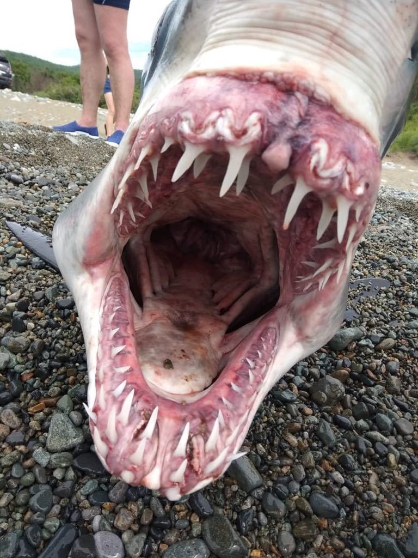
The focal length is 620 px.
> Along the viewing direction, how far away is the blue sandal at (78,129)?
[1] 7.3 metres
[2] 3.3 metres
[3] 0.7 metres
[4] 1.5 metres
2
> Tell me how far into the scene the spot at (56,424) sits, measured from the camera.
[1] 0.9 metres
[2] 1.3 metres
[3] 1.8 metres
2
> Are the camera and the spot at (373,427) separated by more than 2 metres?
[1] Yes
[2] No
2
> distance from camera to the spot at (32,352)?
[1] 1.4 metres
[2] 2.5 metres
1
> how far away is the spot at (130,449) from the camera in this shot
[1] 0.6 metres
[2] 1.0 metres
2
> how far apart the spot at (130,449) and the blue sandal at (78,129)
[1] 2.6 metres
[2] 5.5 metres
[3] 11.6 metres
1
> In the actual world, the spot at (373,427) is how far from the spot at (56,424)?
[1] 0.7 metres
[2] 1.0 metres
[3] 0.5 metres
1
